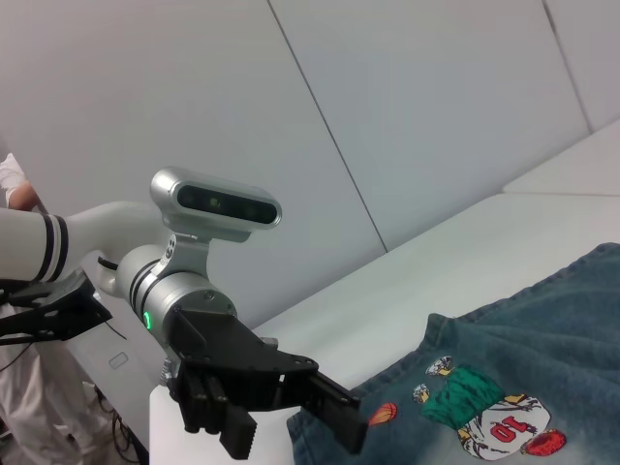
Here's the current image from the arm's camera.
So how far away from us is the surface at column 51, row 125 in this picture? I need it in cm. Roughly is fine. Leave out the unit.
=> 76
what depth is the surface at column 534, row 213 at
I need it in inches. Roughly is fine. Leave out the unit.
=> 30
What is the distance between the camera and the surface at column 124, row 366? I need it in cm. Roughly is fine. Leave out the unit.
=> 159
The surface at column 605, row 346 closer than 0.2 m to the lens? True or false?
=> False.
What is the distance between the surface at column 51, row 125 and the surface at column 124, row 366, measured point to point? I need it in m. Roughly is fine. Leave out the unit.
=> 0.98
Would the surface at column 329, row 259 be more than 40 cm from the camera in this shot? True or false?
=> True.
